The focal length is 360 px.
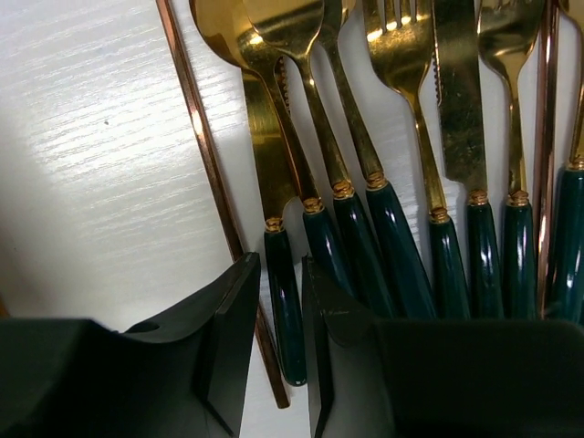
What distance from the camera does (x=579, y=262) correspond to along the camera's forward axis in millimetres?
159

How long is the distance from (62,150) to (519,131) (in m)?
0.182

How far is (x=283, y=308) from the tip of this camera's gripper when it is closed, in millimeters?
22

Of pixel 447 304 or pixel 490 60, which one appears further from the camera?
pixel 447 304

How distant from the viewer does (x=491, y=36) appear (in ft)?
0.431

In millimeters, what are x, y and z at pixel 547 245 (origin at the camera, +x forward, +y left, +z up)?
(161, -116, -11)

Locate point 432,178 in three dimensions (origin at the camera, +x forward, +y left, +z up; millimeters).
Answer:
(147, -58, 18)

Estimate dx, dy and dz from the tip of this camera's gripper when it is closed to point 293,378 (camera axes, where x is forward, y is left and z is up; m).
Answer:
(0.018, -0.007, -0.056)

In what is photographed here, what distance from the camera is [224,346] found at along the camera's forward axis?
0.086 m

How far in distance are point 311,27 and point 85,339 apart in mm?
121

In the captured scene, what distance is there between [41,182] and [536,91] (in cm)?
19.9

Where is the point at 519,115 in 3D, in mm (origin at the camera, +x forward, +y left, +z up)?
(142, -91, 43)

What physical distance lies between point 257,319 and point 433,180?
98mm

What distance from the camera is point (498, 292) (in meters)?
0.159

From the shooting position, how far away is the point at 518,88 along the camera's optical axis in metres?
0.140

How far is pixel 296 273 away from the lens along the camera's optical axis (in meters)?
0.157

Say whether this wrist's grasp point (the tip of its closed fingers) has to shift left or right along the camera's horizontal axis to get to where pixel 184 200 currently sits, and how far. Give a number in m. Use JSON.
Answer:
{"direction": "left", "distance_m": 0.038}

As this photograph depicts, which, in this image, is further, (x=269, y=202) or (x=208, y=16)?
(x=269, y=202)

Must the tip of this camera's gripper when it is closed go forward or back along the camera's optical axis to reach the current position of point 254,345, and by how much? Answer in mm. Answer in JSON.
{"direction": "forward", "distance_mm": 23}

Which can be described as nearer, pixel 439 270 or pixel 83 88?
pixel 83 88

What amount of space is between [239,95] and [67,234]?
93mm

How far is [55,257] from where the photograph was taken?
15.2 centimetres

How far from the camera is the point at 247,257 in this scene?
14.0 cm

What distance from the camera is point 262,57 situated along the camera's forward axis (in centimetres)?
12.6

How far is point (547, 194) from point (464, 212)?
0.120 feet
